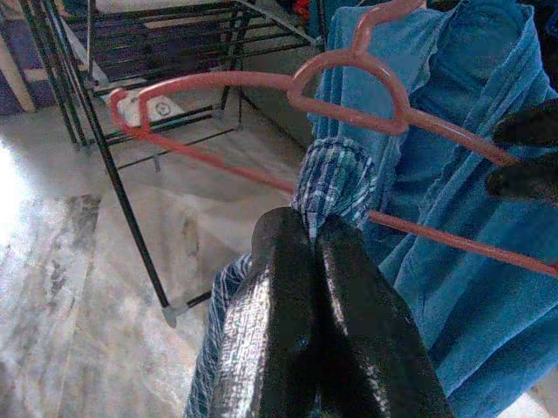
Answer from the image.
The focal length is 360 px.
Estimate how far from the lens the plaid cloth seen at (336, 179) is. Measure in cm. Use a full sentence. The range from the camera to the plaid cloth seen at (336, 179) is 9.1 cm.
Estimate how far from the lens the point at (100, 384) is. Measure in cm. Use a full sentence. The range from the camera to the point at (100, 384) is 72.1 cm.
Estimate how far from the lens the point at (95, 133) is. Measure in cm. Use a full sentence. The range from the camera to the point at (95, 133) is 63.5 cm.
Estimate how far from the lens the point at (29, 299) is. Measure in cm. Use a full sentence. The range from the camera to the point at (29, 299) is 82.2 cm.
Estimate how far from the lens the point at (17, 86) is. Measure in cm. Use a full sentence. The range from the camera to the point at (17, 86) is 120.9 cm.
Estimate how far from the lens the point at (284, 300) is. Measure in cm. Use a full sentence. The range from the camera to the point at (284, 300) is 6.1 cm.
